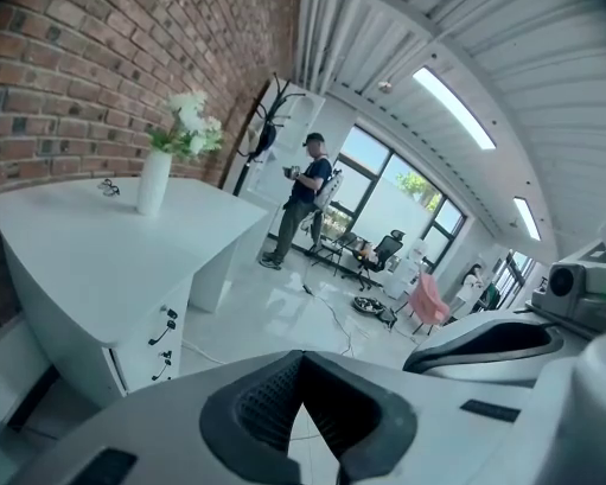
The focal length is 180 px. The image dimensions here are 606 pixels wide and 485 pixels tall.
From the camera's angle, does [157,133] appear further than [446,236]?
No

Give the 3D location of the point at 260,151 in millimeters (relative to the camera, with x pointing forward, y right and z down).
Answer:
(1380, -342, -748)

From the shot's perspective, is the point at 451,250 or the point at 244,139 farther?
the point at 451,250

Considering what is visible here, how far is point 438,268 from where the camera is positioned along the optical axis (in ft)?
12.886

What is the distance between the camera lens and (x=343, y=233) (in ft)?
11.569

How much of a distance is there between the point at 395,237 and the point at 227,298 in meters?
2.991

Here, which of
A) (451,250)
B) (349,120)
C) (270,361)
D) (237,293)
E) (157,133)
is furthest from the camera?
(451,250)

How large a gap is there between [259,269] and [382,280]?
2.693 meters

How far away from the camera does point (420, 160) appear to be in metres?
3.100

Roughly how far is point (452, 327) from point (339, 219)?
3488 millimetres

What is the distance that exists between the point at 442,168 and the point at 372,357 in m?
3.856

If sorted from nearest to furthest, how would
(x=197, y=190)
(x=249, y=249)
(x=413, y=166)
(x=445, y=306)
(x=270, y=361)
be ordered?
(x=270, y=361)
(x=197, y=190)
(x=249, y=249)
(x=445, y=306)
(x=413, y=166)

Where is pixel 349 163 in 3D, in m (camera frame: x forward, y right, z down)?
(3.212, 0.856, -1.495)

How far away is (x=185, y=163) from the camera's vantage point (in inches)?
40.94

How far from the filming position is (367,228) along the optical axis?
3564 mm

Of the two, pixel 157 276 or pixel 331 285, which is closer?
pixel 157 276

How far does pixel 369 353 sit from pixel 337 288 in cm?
115.6

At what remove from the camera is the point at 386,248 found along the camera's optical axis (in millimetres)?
3086

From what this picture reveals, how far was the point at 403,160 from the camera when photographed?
324.9 cm

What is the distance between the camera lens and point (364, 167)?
10.672 feet

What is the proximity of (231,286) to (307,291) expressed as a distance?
2.983 feet

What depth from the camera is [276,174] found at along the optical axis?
103.81 inches

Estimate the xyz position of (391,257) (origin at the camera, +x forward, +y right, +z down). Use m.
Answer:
(3.631, 1.915, 0.305)
